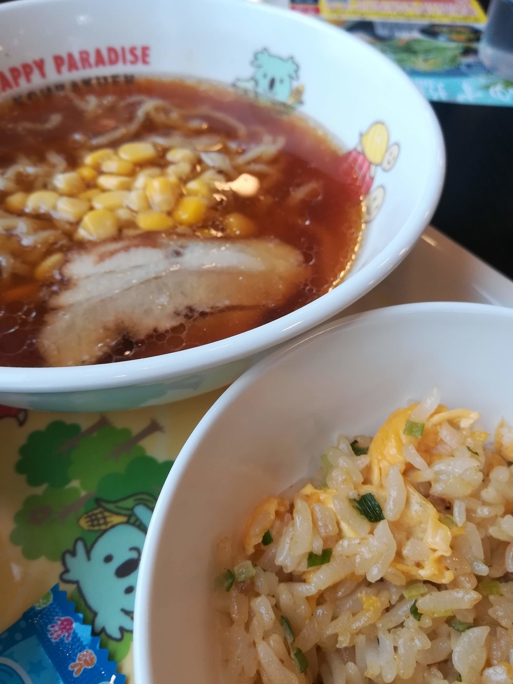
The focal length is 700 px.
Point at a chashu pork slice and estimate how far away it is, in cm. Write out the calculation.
Position in the image: (158, 289)
Edge pixels: (45, 318), (300, 254)
Apparent size = sqrt((300 - 45)^2 + (318 - 254)^2) = 263 px
Actual size: about 6.5 cm
Distance = focal length * actual size / apparent size = 700 * 6.5 / 263 = 17.3 cm
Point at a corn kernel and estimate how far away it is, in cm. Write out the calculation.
Position in the image: (98, 225)
Edge pixels: (76, 231), (118, 220)
Apparent size = sqrt((118 - 76)^2 + (231 - 220)^2) = 43 px
Actual size: about 1.1 cm
Distance = focal length * actual size / apparent size = 700 * 1.1 / 43 = 17.9 cm
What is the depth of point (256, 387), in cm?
14.3
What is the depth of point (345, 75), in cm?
19.9
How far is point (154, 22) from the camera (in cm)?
21.8
